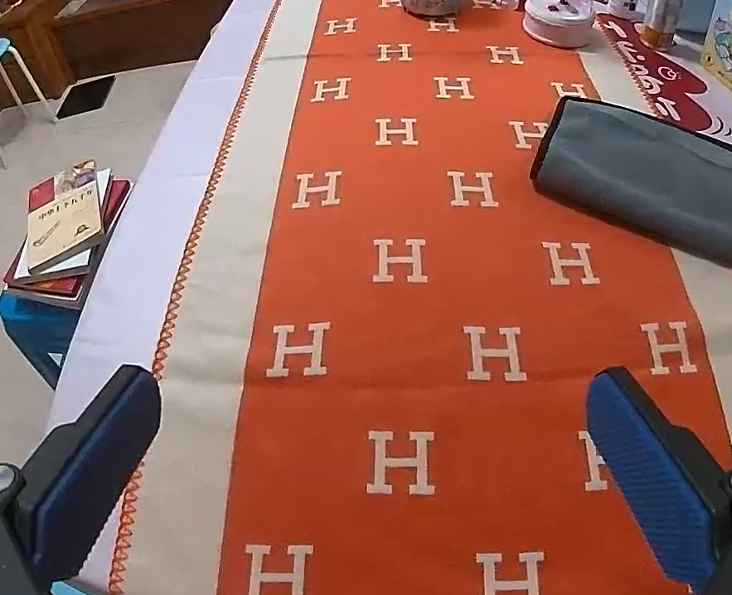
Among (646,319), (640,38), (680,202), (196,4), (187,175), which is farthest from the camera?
(196,4)

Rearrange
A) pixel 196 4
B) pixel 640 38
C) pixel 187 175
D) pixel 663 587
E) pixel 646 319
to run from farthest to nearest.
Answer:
pixel 196 4, pixel 640 38, pixel 187 175, pixel 646 319, pixel 663 587

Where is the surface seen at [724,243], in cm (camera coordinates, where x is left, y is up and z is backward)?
(-33.5, 3.8, -39.1)

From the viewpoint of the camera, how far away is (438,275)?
0.42 metres

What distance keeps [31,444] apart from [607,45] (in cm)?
157.1

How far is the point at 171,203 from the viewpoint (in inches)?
19.45

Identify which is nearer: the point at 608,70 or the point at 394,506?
the point at 394,506

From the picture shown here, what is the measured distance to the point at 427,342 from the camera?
38.9cm

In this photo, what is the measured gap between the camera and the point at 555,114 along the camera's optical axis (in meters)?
0.51

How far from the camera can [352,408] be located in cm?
36.4

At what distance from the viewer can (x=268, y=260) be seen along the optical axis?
0.44m

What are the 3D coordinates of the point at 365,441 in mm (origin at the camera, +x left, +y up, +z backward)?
(1, -102, -349)

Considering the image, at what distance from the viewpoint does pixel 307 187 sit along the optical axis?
492mm

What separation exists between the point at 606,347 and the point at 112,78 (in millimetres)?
2451

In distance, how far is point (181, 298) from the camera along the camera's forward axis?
427 mm

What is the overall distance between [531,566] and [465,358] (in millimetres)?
163

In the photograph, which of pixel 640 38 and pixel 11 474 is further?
pixel 640 38

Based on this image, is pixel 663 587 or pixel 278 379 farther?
pixel 278 379

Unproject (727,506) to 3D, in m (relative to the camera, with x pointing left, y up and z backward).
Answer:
(-0.059, -0.037, -0.064)

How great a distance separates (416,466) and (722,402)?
0.25 m

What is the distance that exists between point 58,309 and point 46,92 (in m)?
1.94

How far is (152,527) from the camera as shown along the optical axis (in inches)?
12.50

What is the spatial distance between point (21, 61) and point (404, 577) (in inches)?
92.30
